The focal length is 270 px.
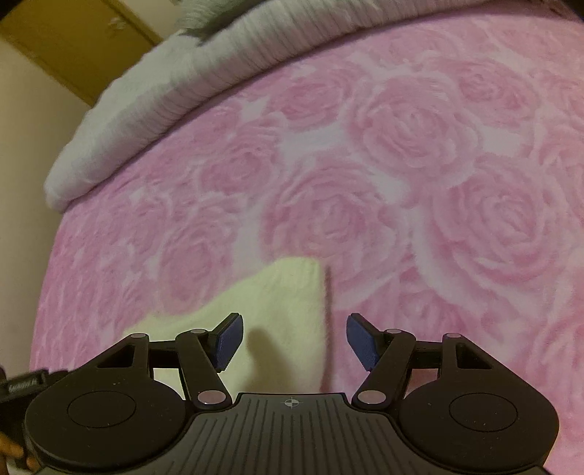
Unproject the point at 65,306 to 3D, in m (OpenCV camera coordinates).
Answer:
(-0.534, 0.119, 0.475)

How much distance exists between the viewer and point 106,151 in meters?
0.518

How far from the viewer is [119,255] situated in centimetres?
39.8

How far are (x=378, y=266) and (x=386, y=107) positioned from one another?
17.5 cm

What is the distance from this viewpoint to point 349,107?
10.53 inches

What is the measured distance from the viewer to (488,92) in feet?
0.619

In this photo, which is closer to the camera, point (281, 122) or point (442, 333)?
point (442, 333)

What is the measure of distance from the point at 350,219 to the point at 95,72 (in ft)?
7.732

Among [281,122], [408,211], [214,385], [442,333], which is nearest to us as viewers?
[214,385]

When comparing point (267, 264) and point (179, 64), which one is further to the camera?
point (179, 64)

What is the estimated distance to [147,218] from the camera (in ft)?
1.267

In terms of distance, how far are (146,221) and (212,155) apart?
0.481ft

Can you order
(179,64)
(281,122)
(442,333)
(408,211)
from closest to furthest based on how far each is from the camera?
1. (442,333)
2. (408,211)
3. (281,122)
4. (179,64)

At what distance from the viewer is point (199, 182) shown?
34.6cm

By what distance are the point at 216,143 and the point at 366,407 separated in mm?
384

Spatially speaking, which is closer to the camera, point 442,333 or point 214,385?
point 214,385

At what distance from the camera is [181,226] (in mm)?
329

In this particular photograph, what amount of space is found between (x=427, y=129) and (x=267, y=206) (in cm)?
17.5

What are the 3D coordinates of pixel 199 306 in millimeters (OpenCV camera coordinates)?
(-94, 51, 264)

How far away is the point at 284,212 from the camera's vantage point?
25.7 centimetres

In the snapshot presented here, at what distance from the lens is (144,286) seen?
1.069 ft

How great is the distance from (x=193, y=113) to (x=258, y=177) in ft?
0.939

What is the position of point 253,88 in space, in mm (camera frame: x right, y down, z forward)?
(-60, -268, 377)
